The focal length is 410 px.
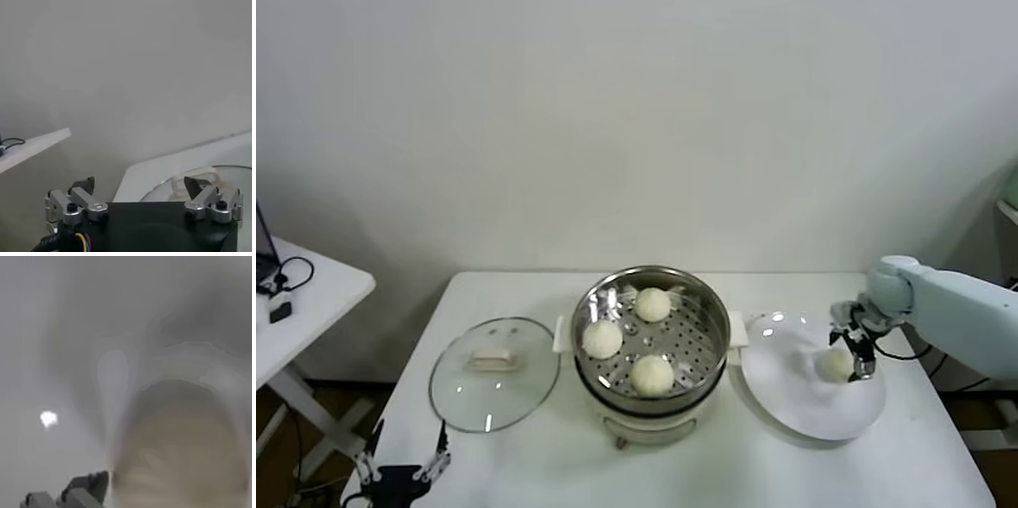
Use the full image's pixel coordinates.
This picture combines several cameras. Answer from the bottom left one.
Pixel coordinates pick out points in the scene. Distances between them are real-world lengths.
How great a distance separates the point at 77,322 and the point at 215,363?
8.6 cm

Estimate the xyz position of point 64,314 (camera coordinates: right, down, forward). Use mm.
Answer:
(-35, -39, 242)

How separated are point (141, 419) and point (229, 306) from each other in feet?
0.285

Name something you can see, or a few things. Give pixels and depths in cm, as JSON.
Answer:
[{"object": "baozi", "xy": [182, 452], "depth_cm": 26.2}]

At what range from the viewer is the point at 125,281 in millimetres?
241

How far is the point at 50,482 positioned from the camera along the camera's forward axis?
0.826 ft

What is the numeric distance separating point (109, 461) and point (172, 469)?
41mm

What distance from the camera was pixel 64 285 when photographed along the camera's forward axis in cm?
23.9

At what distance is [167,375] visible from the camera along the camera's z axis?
0.248m

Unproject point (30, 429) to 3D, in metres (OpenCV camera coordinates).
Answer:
(-0.056, 0.028, 0.248)

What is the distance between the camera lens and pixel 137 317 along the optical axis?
0.244 m

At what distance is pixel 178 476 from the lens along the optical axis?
26.1 centimetres

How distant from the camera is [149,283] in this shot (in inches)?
9.50

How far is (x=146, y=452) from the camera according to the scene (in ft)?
0.866

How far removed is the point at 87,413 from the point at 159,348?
2.31 inches
